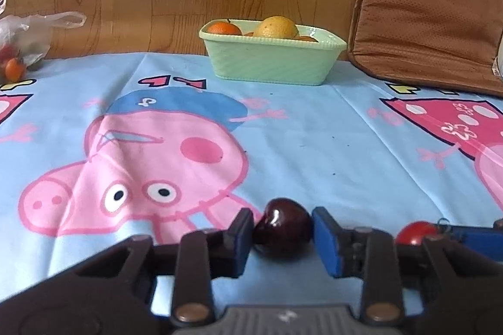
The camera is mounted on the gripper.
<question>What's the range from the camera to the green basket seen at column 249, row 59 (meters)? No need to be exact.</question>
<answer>0.34 meters</answer>
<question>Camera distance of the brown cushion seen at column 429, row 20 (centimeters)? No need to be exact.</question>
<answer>53 centimeters</answer>
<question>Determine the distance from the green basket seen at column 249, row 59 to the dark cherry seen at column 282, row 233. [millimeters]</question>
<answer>243 millimeters</answer>
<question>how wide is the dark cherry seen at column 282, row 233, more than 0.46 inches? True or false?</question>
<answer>true</answer>
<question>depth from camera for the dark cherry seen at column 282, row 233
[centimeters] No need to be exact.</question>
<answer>14 centimeters</answer>
